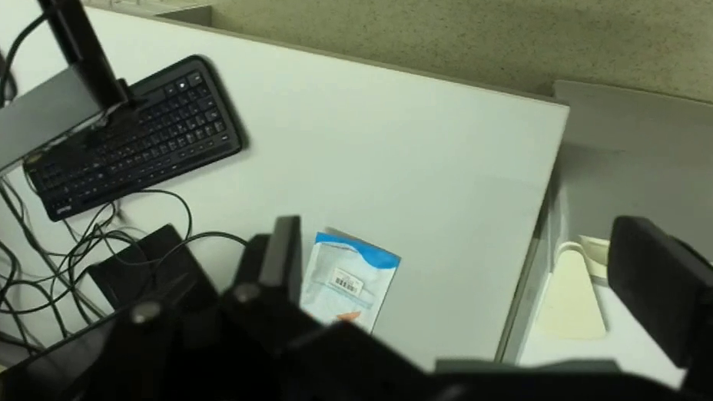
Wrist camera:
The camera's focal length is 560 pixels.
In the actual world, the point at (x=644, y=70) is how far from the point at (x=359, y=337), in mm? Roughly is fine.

roughly 1503 mm

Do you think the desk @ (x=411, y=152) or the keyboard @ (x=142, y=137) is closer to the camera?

The desk is closer.

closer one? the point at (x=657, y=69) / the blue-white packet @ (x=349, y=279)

It's the blue-white packet @ (x=349, y=279).

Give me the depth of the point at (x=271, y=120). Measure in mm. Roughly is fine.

Somewhere near 879 mm.

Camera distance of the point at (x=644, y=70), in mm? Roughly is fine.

About 1378 mm.

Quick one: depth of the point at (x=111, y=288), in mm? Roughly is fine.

I'd estimate 1165 mm.

